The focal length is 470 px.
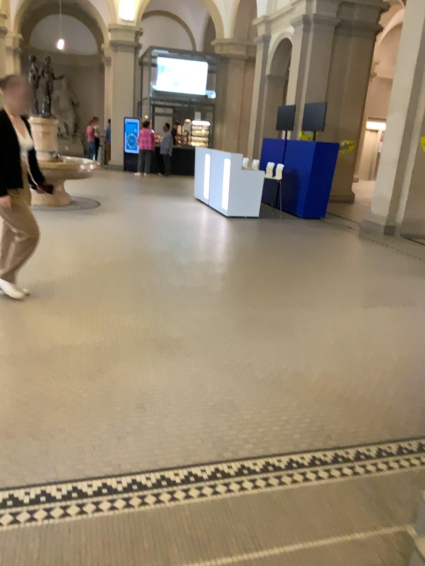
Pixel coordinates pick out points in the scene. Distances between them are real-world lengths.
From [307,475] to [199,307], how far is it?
6.95 ft

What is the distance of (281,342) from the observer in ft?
11.6

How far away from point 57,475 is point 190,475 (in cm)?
57

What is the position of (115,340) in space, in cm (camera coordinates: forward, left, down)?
(332, 69, 42)

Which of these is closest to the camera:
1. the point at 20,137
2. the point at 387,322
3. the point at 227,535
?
the point at 227,535

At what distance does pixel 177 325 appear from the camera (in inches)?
145

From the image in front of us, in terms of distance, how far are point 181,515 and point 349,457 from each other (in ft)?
2.92

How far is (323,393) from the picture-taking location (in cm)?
284

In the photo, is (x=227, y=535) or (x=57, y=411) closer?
(x=227, y=535)

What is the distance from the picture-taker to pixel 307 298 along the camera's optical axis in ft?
14.8

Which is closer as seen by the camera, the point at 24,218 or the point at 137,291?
the point at 24,218

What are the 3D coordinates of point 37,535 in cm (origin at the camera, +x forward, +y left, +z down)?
(171, 64, 92)

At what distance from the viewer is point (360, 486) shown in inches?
82.3

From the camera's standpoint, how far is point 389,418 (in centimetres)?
264

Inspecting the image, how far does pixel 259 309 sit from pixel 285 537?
2476mm

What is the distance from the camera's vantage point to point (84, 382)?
2750 millimetres

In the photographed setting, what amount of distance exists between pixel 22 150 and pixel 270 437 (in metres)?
2.81

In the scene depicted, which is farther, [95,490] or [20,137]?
[20,137]

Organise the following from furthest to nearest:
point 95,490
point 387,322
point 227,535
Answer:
point 387,322 → point 95,490 → point 227,535

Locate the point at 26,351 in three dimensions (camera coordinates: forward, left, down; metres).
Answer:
(3.07, 1.22, 0.46)

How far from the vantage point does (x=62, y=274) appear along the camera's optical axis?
457 centimetres

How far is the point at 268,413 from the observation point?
8.50ft

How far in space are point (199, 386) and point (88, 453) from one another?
83cm
